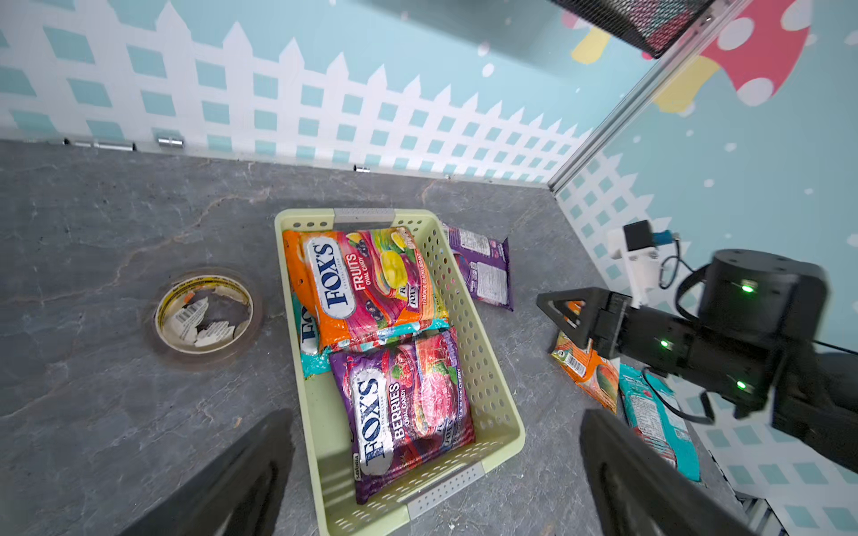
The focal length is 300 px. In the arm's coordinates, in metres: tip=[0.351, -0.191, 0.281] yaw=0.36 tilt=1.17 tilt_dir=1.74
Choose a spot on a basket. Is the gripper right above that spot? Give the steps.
Basket: pixel (412, 494)
Where the gripper would land: (320, 482)
Offset right in the picture ~ 0.071 m
Offset up in the picture ~ -0.010 m
Picture right, in the arm's axes = (cos(yaw), sin(yaw)) = (cos(0.36), sin(0.36)) = (0.936, 0.352)
Picture up, in the arm's axes = (-sin(yaw), cos(yaw)) = (-0.352, 0.936)
Move = offset right * picture right + offset up * picture up = 0.071 * (0.936, 0.352) + (-0.010) * (-0.352, 0.936) = (0.070, 0.016) m
Goal = tip + move = (0.351, -0.191) + (0.070, 0.016) = (0.421, -0.175) m
Distance to move = sqrt(0.070**2 + 0.016**2) = 0.072 m
Lined up (within 0.02 m)? 0.072 >= 0.02, so no
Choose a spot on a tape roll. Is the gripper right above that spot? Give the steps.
Tape roll: pixel (177, 352)
Where the gripper would land: (320, 482)
Offset right in the picture ~ -0.152 m
Offset up in the picture ~ 0.089 m
Picture right, in the arm's axes = (cos(yaw), sin(yaw)) = (cos(0.36), sin(0.36)) = (0.936, 0.352)
Picture up, in the arm's axes = (-sin(yaw), cos(yaw)) = (-0.352, 0.936)
Move = offset right * picture right + offset up * picture up = -0.152 * (0.936, 0.352) + 0.089 * (-0.352, 0.936) = (-0.174, 0.030) m
Goal = tip + move = (0.351, -0.191) + (-0.174, 0.030) = (0.177, -0.161) m
Distance to move = sqrt((-0.174)**2 + 0.030**2) = 0.177 m
Lined up (within 0.02 m)? 0.177 >= 0.02, so no
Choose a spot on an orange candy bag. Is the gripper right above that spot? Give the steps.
Orange candy bag: pixel (359, 276)
Where the gripper would land: (320, 482)
Offset right in the picture ~ -0.007 m, after correcting for the viewing angle (in raw pixels, the point is right of the landing spot)
Offset up in the picture ~ 0.171 m
Picture right, in the arm's axes = (cos(yaw), sin(yaw)) = (cos(0.36), sin(0.36)) = (0.936, 0.352)
Picture up, in the arm's axes = (-sin(yaw), cos(yaw)) = (-0.352, 0.936)
Move = offset right * picture right + offset up * picture up = -0.007 * (0.936, 0.352) + 0.171 * (-0.352, 0.936) = (-0.067, 0.158) m
Goal = tip + move = (0.351, -0.191) + (-0.067, 0.158) = (0.284, -0.033) m
Distance to move = sqrt((-0.067)**2 + 0.158**2) = 0.172 m
Lined up (within 0.02 m)? 0.172 >= 0.02, so no
